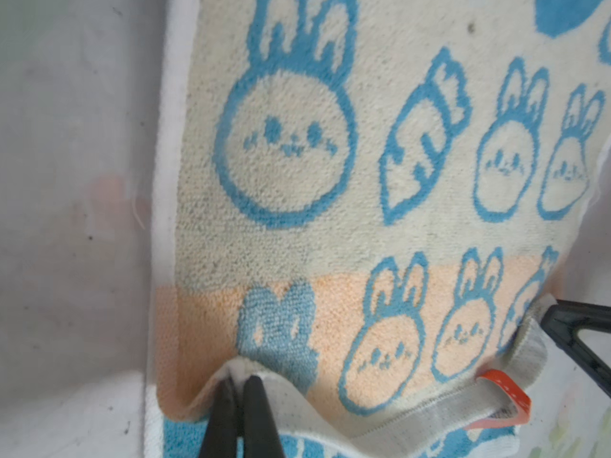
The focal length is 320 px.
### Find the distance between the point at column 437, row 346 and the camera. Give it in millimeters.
171mm

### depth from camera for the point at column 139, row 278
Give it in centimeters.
8.5cm

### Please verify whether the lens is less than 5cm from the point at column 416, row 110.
No

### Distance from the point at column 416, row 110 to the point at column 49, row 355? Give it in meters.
0.131m

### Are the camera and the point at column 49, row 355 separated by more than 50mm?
Yes

